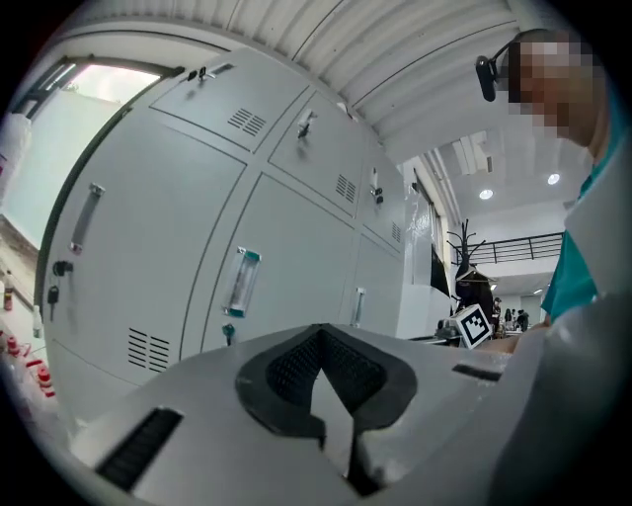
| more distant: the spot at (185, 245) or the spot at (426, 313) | spot at (426, 313) |
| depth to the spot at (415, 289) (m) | 0.489 |
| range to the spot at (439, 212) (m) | 4.421 |
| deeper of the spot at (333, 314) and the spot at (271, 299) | spot at (333, 314) |
